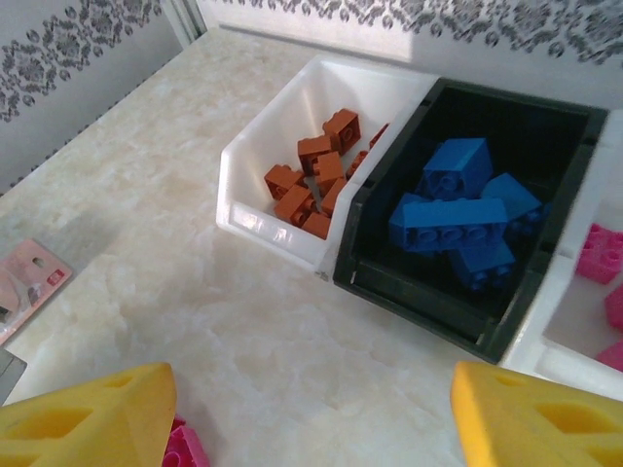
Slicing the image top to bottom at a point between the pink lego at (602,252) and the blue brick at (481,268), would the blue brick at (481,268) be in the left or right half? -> Left
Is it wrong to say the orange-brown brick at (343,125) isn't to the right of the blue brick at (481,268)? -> No
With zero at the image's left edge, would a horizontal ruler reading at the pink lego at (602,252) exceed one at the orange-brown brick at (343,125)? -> Yes
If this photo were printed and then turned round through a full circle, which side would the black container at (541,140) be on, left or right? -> Right
